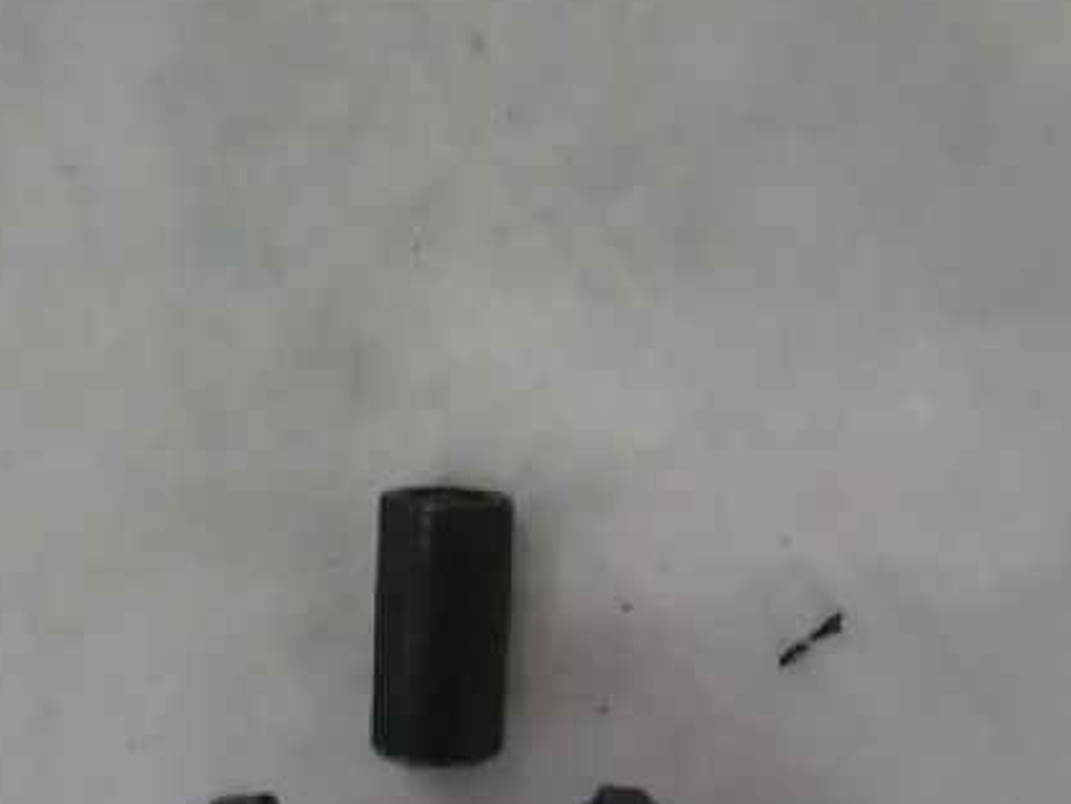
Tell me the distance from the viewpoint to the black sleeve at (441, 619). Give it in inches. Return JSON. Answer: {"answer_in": 6.4}
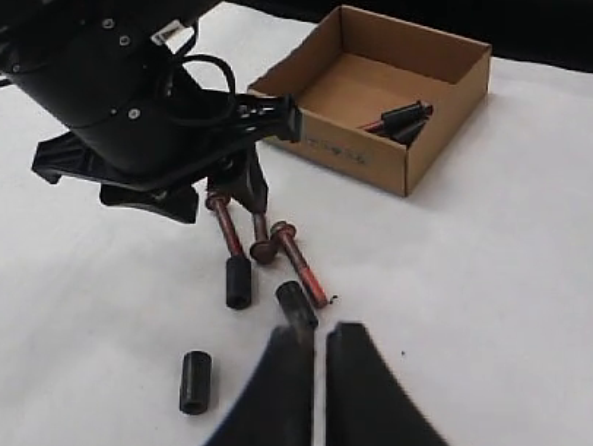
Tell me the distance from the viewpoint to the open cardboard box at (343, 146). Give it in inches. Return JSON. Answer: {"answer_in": 21.3}
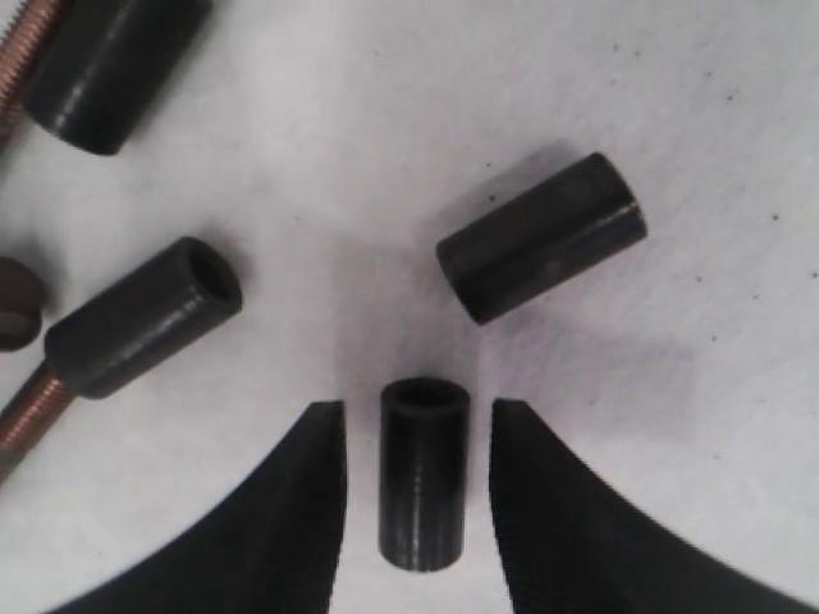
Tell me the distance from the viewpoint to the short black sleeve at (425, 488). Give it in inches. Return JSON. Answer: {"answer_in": 4.9}
